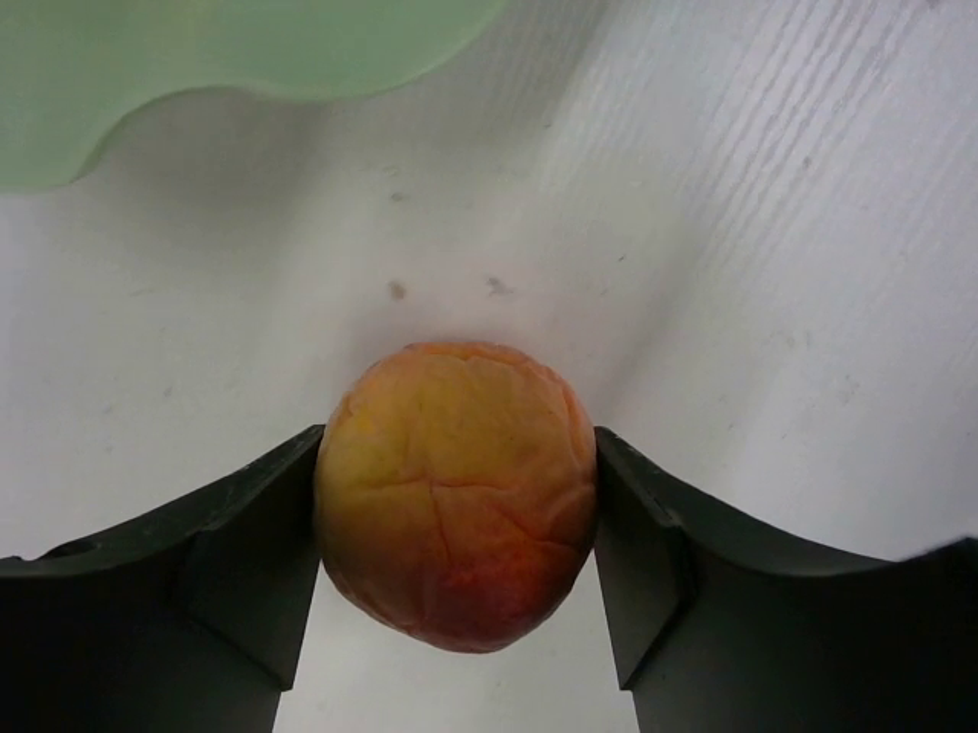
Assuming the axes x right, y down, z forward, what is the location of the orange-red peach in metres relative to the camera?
-0.004, 0.023, 0.105
